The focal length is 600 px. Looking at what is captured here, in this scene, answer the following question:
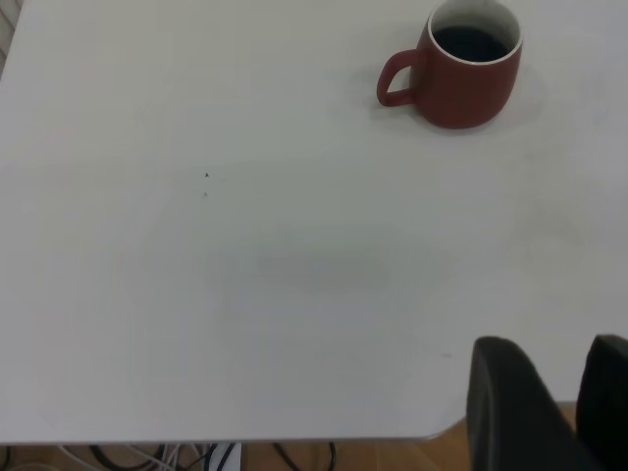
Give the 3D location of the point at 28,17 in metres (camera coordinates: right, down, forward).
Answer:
(-0.309, -0.240, 0.642)

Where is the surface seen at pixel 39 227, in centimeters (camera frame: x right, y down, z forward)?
(-24.2, -1.4, 52.3)

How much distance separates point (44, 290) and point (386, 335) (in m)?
0.280

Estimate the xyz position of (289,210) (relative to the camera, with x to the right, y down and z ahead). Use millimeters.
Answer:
(-27, -28, 524)

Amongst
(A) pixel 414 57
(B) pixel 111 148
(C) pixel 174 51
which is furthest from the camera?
(C) pixel 174 51

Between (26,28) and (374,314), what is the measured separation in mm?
476

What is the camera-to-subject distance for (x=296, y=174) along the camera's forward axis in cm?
54.2

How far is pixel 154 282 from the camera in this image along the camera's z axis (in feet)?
1.628

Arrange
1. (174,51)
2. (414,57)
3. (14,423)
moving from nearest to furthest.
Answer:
1. (14,423)
2. (414,57)
3. (174,51)

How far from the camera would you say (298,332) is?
1.551 feet

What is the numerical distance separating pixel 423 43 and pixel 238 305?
271mm

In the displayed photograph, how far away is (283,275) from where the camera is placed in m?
0.496

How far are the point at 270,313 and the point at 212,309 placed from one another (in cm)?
4.7

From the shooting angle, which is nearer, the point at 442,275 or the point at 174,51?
the point at 442,275

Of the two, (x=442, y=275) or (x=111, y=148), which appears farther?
(x=111, y=148)

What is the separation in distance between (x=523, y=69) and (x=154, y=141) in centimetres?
36.2

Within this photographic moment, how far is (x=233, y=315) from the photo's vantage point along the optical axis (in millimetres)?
481

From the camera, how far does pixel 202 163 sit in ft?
1.805

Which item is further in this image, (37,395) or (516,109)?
(516,109)

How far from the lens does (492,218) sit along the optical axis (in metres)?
0.515

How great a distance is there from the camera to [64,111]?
0.582 metres

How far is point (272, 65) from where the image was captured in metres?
0.603

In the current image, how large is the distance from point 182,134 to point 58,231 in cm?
13.9
